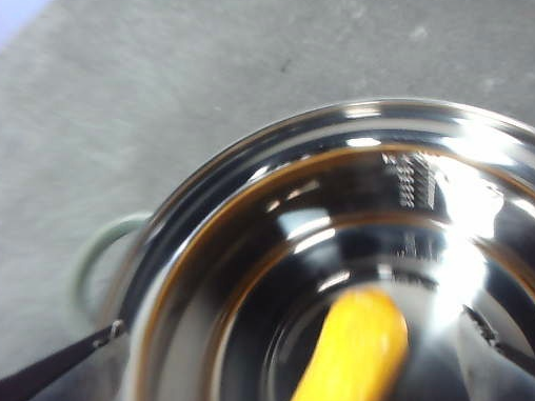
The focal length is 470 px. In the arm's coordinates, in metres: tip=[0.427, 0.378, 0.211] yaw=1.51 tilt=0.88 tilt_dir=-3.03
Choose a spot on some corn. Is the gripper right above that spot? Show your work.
Corn: pixel (339, 391)
Spot straight below the gripper: (338, 399)
Gap right in the image ≈ 0.001 m
Gap up in the image ≈ 0.003 m
Image right, in the arm's axes = (cos(yaw), sin(yaw)) = (cos(1.51), sin(1.51)) = (0.061, 0.998)
Image up, in the arm's axes = (-sin(yaw), cos(yaw)) = (-0.998, 0.061)
Move = gap right × image right + gap up × image up = 0.001 × (0.061, 0.998) + 0.003 × (-0.998, 0.061) = (-0.003, 0.001) m
Target = tip + move = (0.427, 0.378) + (-0.003, 0.001) = (0.424, 0.379) m
Distance to move = √((-0.003)² + 0.001²) = 0.003 m
Lined up (within 0.02 m)? 0.003 < 0.02, so yes
